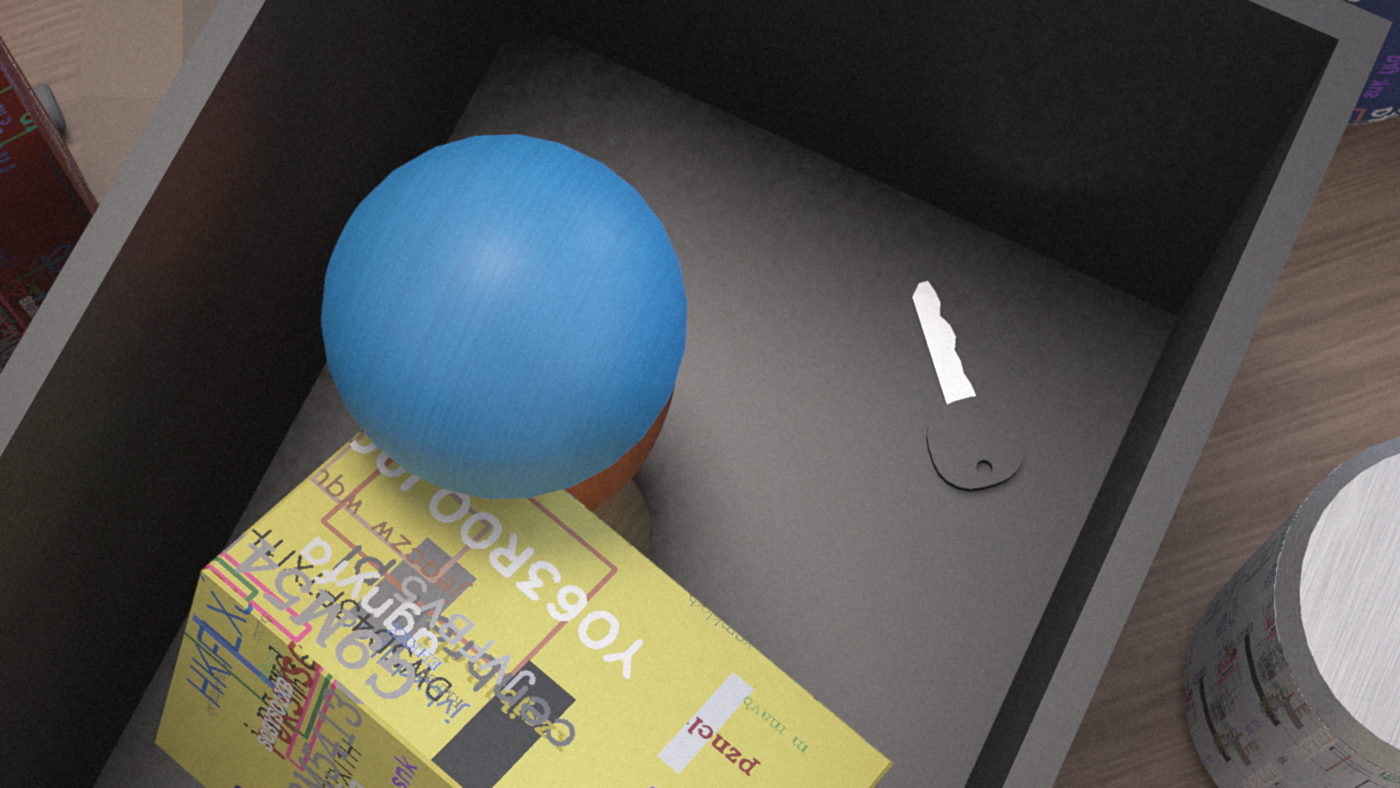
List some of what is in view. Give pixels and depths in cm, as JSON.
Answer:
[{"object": "ball", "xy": [504, 316], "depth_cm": 45.8}]

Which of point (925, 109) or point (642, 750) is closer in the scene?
point (642, 750)

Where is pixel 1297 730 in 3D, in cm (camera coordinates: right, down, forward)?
(12.3, 6.9, 53.7)

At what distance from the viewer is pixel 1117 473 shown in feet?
1.89

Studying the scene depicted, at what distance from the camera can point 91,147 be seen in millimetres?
664

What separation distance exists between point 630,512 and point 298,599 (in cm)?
12.9

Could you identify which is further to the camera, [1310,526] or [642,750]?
[1310,526]

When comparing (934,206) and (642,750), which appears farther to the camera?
(934,206)

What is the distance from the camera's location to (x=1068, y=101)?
56.7 centimetres

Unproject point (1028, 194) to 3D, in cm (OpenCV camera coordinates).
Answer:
(7.8, -4.8, 62.4)

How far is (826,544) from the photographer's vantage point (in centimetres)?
63.3

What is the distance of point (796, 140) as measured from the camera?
660 millimetres

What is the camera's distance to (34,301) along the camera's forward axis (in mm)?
555

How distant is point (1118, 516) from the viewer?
485 mm

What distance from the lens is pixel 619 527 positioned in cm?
59.6

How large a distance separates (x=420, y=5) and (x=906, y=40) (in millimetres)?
109

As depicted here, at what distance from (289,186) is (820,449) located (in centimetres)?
15.5

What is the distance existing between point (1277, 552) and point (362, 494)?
0.610 ft
